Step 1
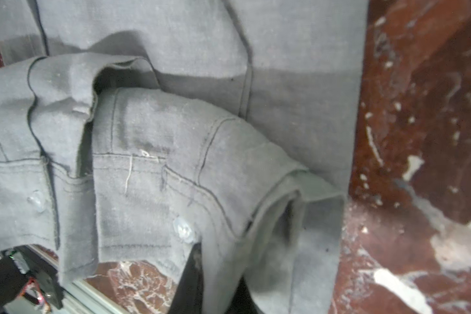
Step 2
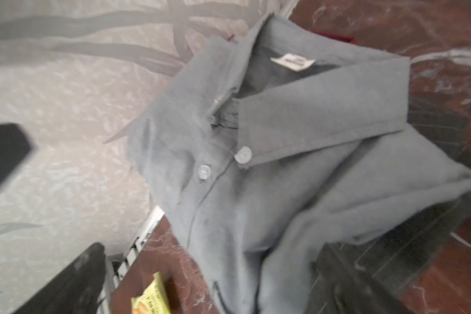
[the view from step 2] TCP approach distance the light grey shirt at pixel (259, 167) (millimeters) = 65
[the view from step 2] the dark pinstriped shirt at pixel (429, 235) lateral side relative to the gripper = right
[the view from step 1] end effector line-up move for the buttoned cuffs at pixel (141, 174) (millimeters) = left by 31, up by 22
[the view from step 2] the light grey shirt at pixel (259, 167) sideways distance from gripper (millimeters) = right by 38
